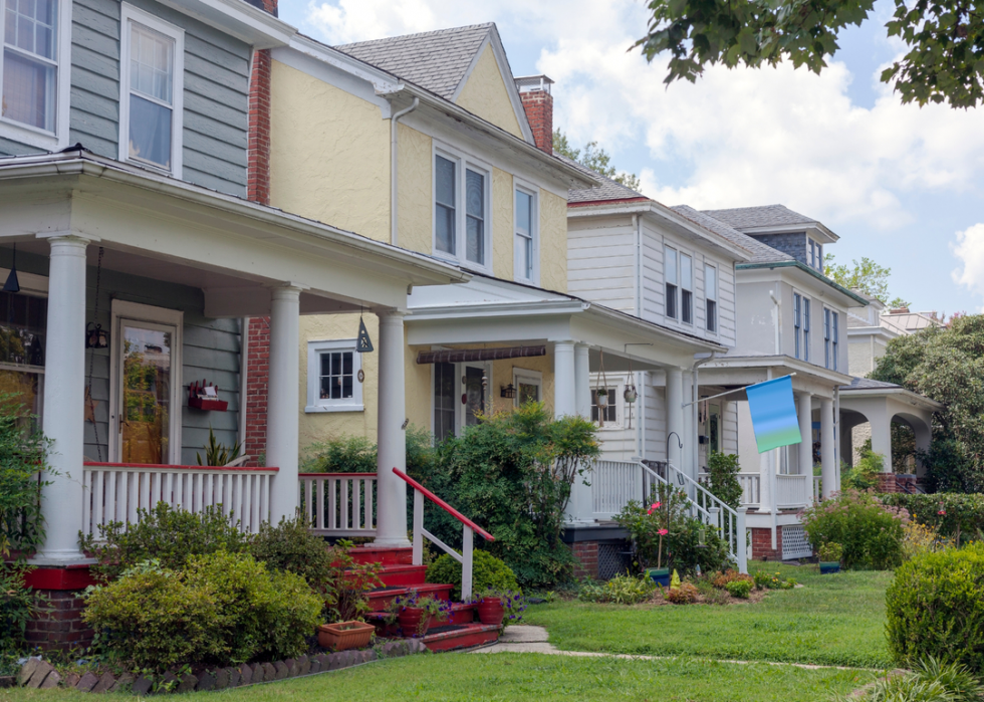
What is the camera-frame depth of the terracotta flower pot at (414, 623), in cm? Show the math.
Edges: (397, 618), (432, 618)
Real size across the line of sight ≈ 32.6 cm
Size in the image = 432 - 397 = 35 px
Focal length ≈ 1120 px
Depth = focal length · real size / size in the image = 1120 · 32.6 / 35 = 1043.2 cm
